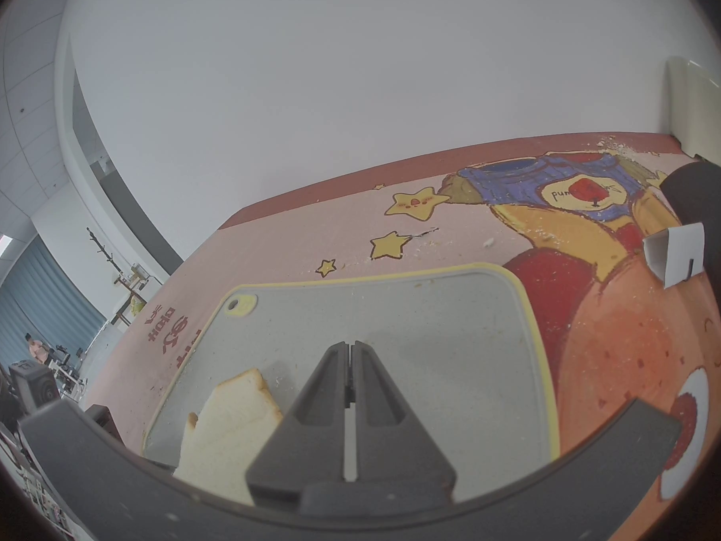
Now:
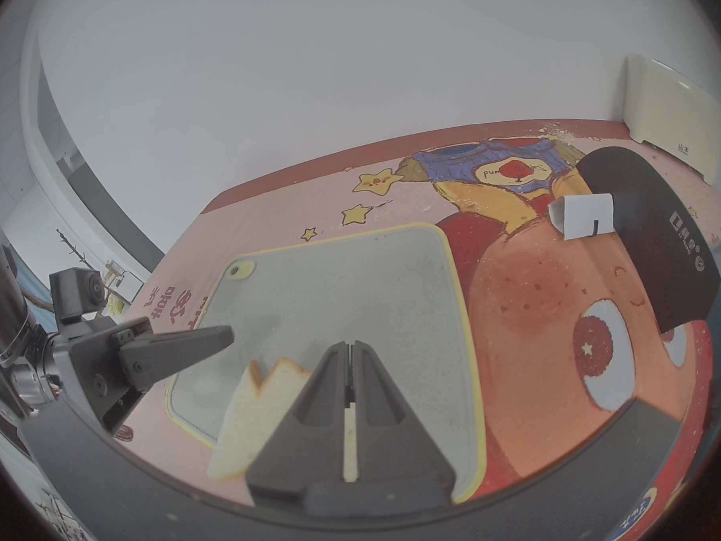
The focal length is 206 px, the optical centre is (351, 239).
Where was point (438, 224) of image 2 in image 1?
[508, 266]
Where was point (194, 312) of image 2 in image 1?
[184, 346]
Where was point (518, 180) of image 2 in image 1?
[595, 204]
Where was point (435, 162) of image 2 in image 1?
[488, 180]
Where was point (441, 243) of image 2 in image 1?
[516, 297]
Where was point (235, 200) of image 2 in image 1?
[252, 217]
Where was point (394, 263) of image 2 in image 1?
[447, 327]
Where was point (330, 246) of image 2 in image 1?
[352, 289]
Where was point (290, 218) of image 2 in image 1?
[306, 245]
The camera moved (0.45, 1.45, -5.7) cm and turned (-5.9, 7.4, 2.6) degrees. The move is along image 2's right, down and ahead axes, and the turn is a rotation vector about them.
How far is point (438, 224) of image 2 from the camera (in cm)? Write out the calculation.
In image 1: (508, 266)
Lens distortion: too large to triangulate
Estimated depth ≈ 18.1 cm
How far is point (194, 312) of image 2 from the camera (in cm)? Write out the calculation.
In image 1: (184, 346)
Lens distortion: too large to triangulate
Estimated depth ≈ 20.9 cm
